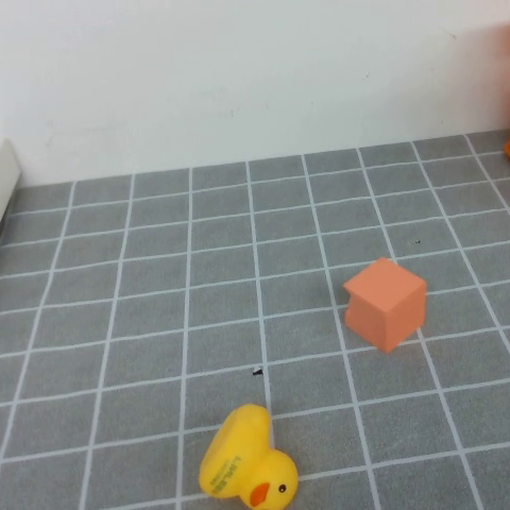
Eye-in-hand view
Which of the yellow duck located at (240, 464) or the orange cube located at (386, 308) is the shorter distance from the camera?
yellow duck
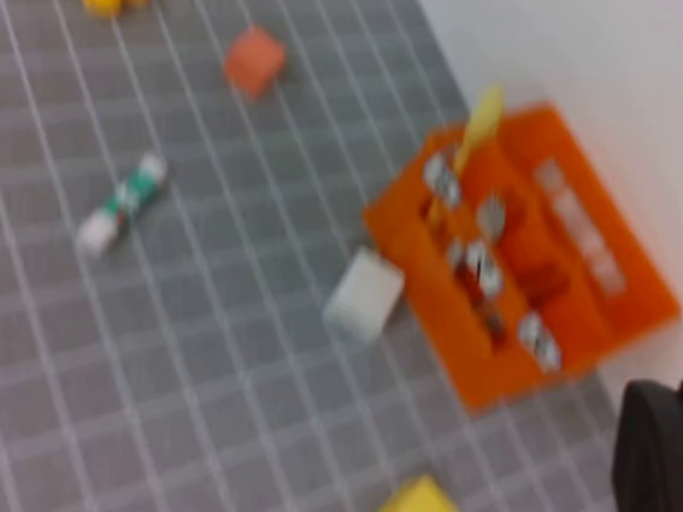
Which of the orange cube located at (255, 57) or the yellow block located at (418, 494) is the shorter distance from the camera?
yellow block
